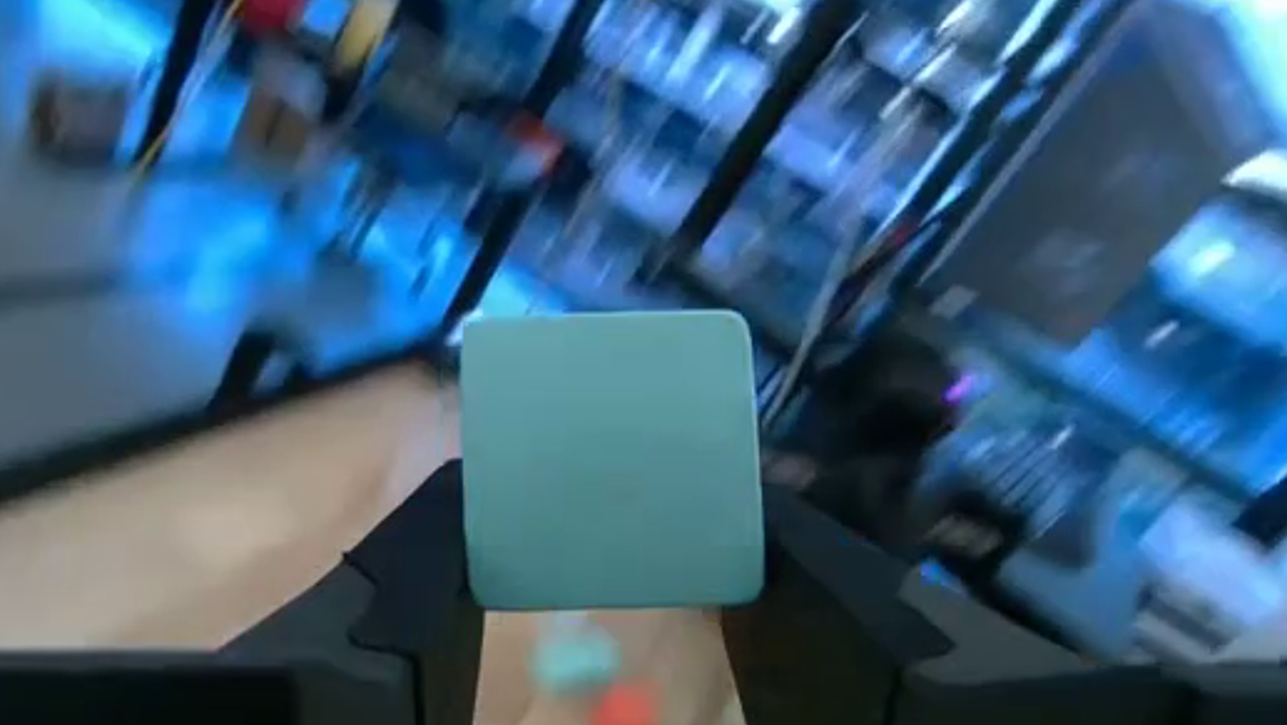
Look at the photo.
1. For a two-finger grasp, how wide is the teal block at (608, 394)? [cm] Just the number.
3.0
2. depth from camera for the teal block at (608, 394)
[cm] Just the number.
8.4
